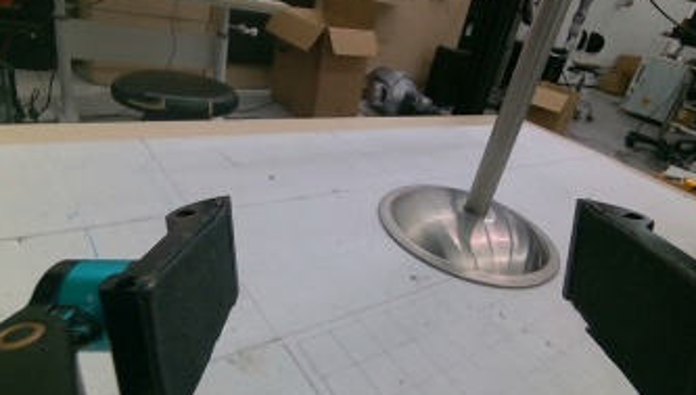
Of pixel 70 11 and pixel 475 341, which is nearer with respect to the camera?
pixel 475 341

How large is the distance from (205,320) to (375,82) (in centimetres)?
251.5

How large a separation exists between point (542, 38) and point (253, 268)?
23.5 cm

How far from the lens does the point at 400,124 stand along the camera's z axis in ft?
1.991

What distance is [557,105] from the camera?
8.752 feet

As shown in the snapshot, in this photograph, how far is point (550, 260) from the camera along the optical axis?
343mm

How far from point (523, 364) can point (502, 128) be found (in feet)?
0.530

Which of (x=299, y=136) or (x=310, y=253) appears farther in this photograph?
(x=299, y=136)

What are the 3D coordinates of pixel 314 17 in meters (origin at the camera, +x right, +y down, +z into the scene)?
(-0.163, -0.876, 2.209)

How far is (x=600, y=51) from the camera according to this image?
3.507 meters

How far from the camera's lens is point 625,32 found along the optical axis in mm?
3748

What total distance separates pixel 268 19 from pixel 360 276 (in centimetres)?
227.1

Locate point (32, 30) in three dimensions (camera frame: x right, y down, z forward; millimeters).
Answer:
(-1395, -740, 2011)

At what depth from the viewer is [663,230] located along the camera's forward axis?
453 millimetres

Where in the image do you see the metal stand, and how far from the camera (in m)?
(525, 67), 0.303 m

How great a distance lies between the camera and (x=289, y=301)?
24.9 centimetres

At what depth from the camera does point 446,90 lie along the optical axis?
292.9 centimetres

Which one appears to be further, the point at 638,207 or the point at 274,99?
the point at 274,99
